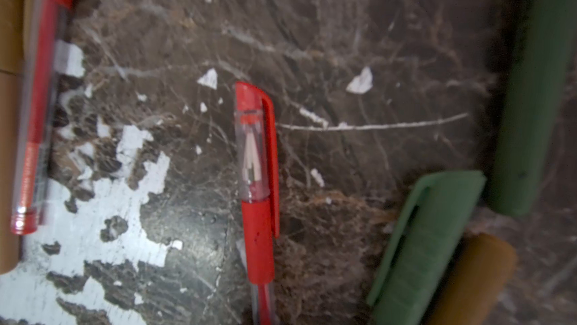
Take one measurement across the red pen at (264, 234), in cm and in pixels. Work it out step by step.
Actual size ≈ 1.4 cm
Edges: (244, 236), (279, 234)
Apparent size = sqrt((279 - 244)^2 + (236 - 234)^2) = 35 px
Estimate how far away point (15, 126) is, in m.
0.086
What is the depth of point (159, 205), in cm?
9.2
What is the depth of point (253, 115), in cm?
7.5
